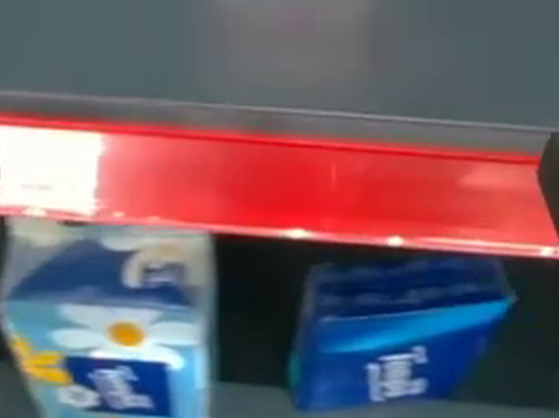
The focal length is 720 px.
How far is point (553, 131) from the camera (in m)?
0.258
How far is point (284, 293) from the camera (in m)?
0.685
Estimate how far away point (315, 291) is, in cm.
52.2
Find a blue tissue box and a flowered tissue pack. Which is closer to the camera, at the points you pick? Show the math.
Blue tissue box: pixel (397, 319), depth ≈ 51.6 cm
Flowered tissue pack: pixel (109, 289), depth ≈ 46.0 cm
Compare the depths: 46.0 < 51.6
Closer: flowered tissue pack
